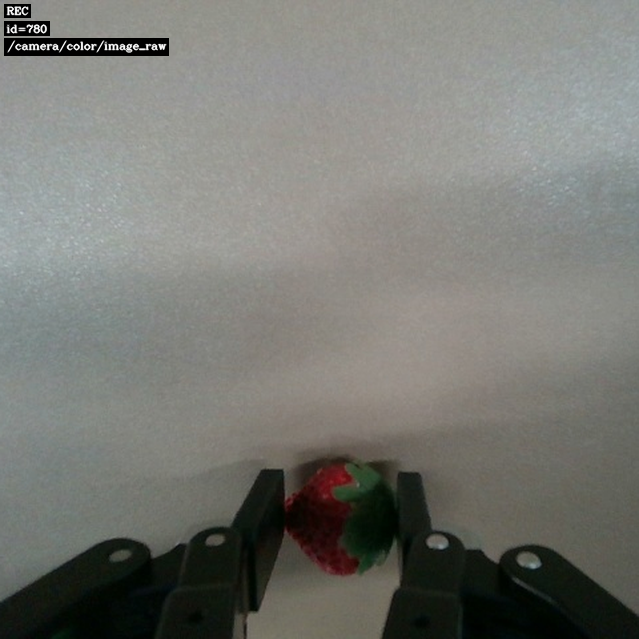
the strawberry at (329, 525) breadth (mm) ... 31
